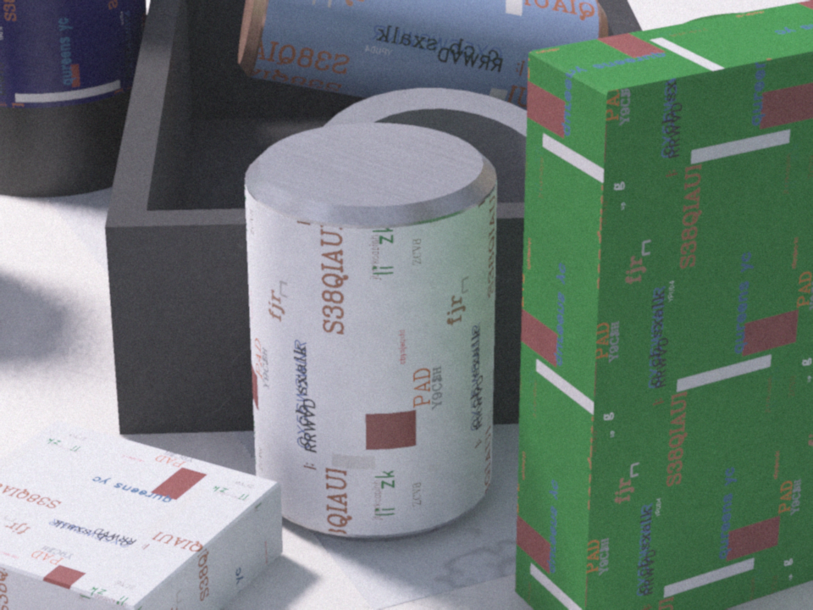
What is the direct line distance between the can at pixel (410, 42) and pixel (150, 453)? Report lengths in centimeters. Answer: approx 21.3 cm
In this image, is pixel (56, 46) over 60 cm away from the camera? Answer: yes
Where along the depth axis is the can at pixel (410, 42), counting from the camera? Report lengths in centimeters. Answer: Roughly 76.0 cm.
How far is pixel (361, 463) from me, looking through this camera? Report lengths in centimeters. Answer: Estimated at 60.7 cm.
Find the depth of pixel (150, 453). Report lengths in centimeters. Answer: Pixel (150, 453) sits about 62.2 cm away.
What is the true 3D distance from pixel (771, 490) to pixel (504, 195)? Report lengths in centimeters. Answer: It comes to 21.2 cm.
